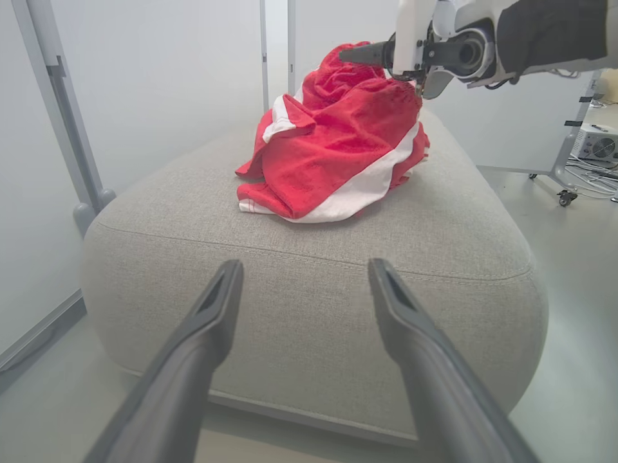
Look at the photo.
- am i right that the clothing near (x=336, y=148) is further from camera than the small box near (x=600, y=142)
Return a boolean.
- false
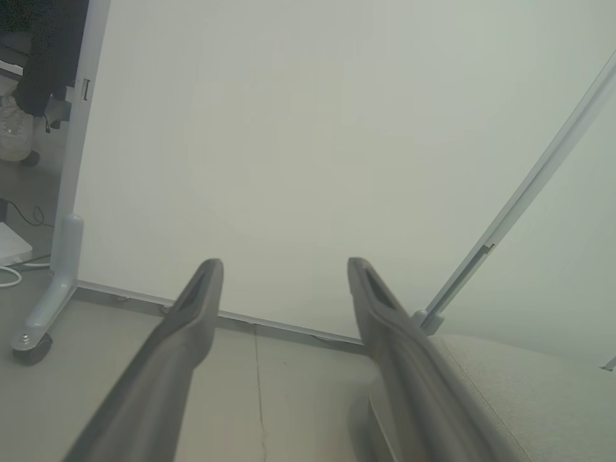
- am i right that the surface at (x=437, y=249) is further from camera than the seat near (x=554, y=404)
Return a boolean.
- true
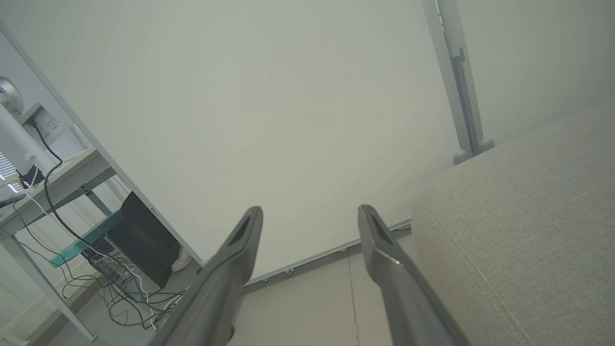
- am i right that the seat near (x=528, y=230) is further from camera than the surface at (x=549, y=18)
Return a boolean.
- false
